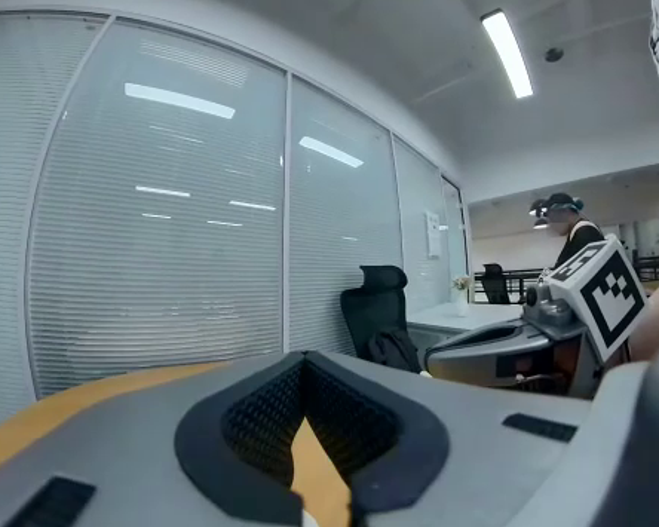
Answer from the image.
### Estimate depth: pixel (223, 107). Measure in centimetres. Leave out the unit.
86

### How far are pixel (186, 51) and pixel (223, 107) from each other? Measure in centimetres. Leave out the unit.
40

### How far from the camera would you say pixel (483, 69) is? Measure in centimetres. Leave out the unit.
180

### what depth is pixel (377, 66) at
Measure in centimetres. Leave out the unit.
187

